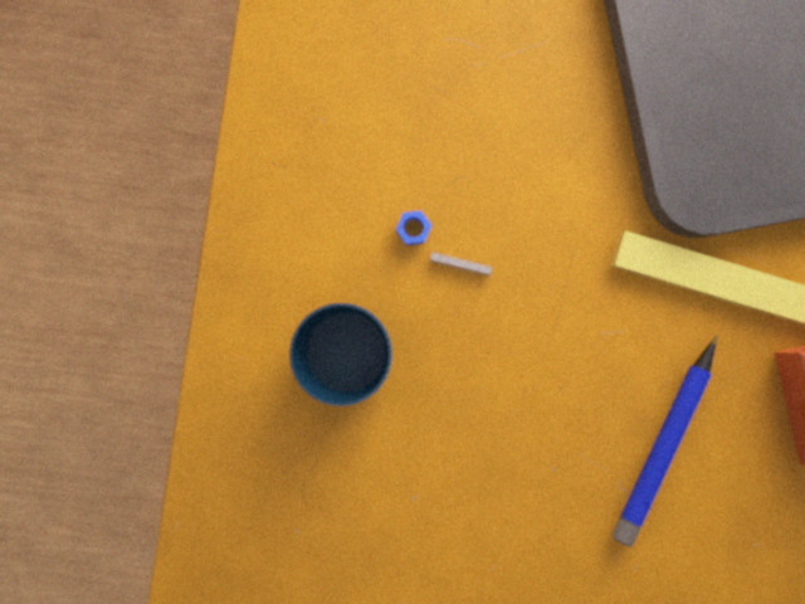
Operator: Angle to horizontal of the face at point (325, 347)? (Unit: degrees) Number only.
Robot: 0
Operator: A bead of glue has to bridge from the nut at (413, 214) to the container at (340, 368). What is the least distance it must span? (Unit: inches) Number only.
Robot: 1.6
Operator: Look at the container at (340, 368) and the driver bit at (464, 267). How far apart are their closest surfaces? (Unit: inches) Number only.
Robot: 1.6
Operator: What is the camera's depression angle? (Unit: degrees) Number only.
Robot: 87
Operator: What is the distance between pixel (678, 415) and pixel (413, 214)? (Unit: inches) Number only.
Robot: 6.7
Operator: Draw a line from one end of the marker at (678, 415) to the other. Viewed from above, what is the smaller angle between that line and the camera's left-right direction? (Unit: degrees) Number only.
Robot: 64
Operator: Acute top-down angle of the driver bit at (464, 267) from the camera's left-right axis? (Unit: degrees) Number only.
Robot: 14
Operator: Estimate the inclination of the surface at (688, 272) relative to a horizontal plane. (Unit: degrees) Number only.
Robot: 0
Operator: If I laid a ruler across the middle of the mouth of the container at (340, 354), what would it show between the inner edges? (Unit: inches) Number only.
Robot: 1.8
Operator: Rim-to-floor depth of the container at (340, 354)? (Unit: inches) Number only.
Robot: 1.5
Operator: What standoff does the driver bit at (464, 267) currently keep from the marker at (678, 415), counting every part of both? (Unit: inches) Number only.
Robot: 4.5
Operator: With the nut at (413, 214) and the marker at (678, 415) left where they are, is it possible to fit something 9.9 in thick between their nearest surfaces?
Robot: No
